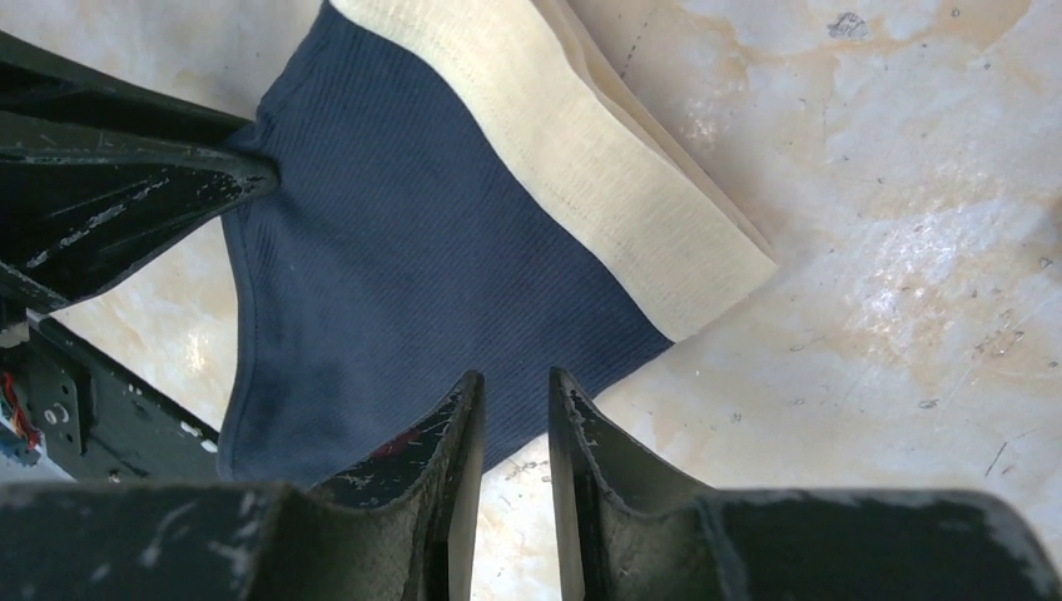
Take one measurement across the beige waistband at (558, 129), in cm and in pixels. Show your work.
Physical size ≈ 3.8 cm
Edge pixels: (514, 174), (615, 73)
Apparent size = √((615 − 514)² + (174 − 73)²) = 143 px
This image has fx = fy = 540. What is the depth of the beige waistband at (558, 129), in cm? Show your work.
Depth = focal length × physical size ÷ apparent size = 540 × 3.8 ÷ 143 = 14.3 cm
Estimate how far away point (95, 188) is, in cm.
16.4
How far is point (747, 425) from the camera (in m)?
0.17
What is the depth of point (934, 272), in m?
0.14
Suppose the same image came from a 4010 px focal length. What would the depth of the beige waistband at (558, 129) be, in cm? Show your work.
Depth = focal length × physical size ÷ apparent size = 4010 × 3.8 ÷ 143 = 106.6 cm
